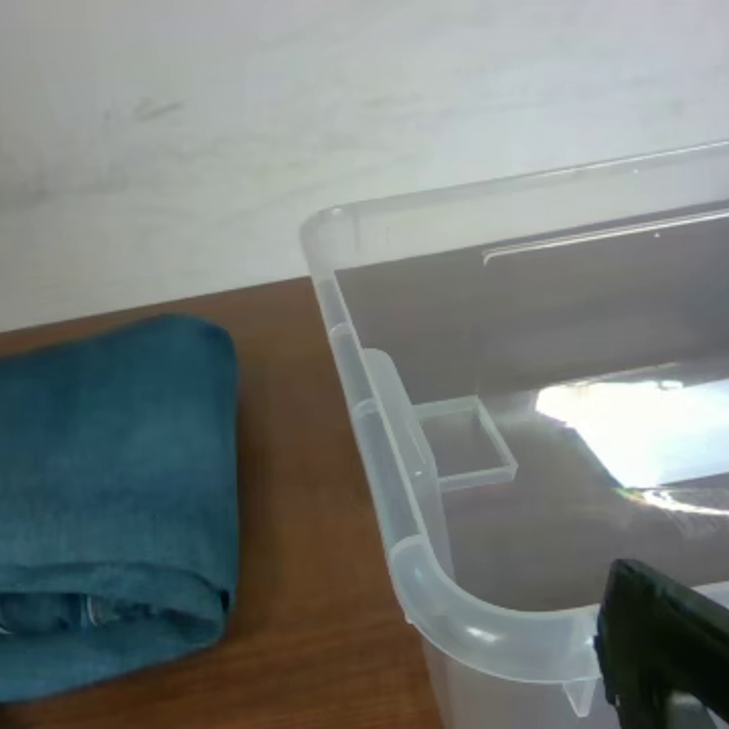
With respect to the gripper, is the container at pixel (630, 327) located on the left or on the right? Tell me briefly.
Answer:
Easy: right.
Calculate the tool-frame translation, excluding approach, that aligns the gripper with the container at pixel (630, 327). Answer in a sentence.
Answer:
It's 20.5 centimetres right and 7.9 centimetres down in the gripper's frame.
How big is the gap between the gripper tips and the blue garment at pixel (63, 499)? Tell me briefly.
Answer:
Roughly 24.7 centimetres.
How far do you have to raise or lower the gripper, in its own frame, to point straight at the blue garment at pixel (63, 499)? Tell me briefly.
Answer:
You'd move 12.4 centimetres down.
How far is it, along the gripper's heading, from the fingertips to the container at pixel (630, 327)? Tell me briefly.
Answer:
Around 29.2 centimetres to go.
